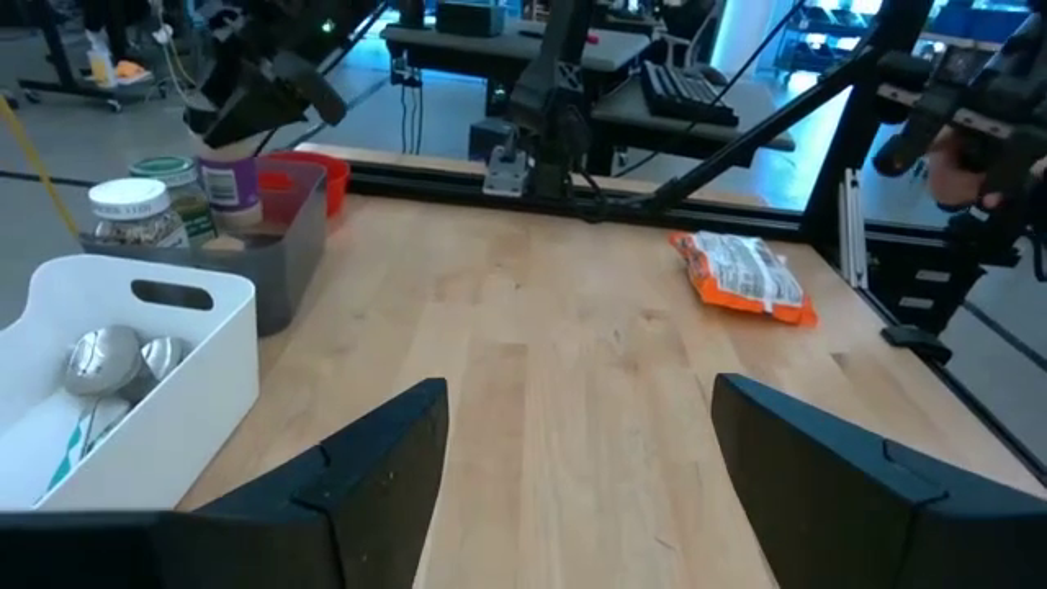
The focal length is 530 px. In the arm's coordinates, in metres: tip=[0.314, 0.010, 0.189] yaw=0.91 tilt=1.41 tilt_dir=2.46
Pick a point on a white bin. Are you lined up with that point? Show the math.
White bin: pixel (139, 468)
Going straight down, the gripper lands: below the image
Offset right in the image ≈ -0.182 m
Offset up in the image ≈ 0.094 m
Image right, in the arm's axes = (cos(yaw), sin(yaw)) = (cos(0.91), sin(0.91)) = (0.614, 0.790)
Image up, in the arm's axes = (-sin(yaw), cos(yaw)) = (-0.790, 0.614)
Move = offset right * image right + offset up * image up = -0.182 * (0.614, 0.790) + 0.094 * (-0.790, 0.614) = (-0.186, -0.086) m
Target = tip + move = (0.314, 0.010) + (-0.186, -0.086) = (0.128, -0.076) m
Distance to move = sqrt((-0.186)^2 + (-0.086)^2) = 0.205 m
Lined up (within 0.02 m)? 0.205 >= 0.02, so no
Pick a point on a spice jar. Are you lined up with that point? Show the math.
Spice jar: pixel (139, 221)
Going straight down, the gripper lands: below the image
Offset right in the image ≈ -0.273 m
Offset up in the image ≈ 0.258 m
Image right, in the arm's axes = (cos(yaw), sin(yaw)) = (cos(0.91), sin(0.91)) = (0.614, 0.790)
Image up, in the arm's axes = (-sin(yaw), cos(yaw)) = (-0.790, 0.614)
Move = offset right * image right + offset up * image up = -0.273 * (0.614, 0.790) + 0.258 * (-0.790, 0.614) = (-0.371, -0.057) m
Target = tip + move = (0.314, 0.010) + (-0.371, -0.057) = (-0.057, -0.047) m
Distance to move = sqrt((-0.371)^2 + (-0.057)^2) = 0.375 m
Lined up (within 0.02 m)? 0.375 >= 0.02, so no
